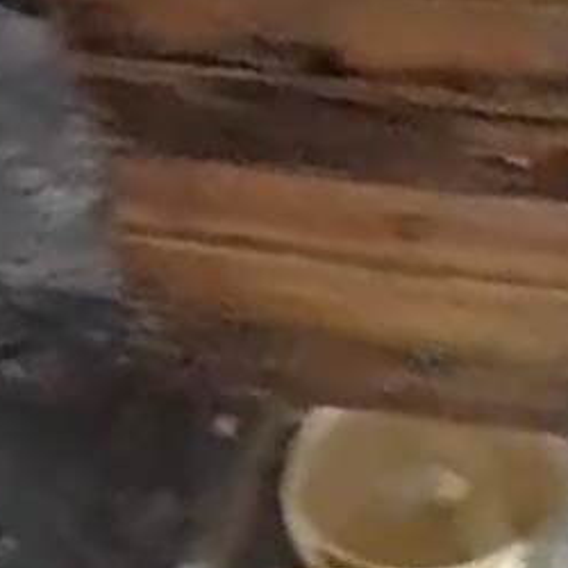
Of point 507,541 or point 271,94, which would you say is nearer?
point 271,94

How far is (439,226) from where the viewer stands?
1340 millimetres

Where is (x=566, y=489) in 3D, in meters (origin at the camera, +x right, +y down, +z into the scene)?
(0.292, 0.212, 1.489)

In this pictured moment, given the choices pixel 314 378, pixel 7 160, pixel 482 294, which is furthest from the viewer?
pixel 7 160

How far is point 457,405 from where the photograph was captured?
1.498 metres

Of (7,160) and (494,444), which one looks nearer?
(494,444)

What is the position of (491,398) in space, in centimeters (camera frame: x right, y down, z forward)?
(21.2, 11.7, 147.1)

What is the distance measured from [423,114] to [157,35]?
24.1 cm

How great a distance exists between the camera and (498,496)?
1.516m

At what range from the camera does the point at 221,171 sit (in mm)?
1386

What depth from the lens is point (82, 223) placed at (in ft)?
8.992

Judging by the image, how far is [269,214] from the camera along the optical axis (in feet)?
4.611

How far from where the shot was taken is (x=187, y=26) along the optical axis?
123.1 cm

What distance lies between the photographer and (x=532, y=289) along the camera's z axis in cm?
135.4

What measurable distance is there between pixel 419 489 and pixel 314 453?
12.2cm

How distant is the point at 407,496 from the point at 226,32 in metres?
0.576

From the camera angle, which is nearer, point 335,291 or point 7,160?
point 335,291

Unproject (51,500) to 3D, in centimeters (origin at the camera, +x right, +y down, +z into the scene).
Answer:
(-36.0, 33.5, 228.4)

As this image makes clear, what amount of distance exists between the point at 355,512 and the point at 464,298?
31.2cm

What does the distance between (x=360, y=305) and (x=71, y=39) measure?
406 mm

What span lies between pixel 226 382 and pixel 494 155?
0.459 meters

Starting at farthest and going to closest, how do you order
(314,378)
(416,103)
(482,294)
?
(314,378), (482,294), (416,103)

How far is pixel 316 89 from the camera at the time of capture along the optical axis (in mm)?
1258
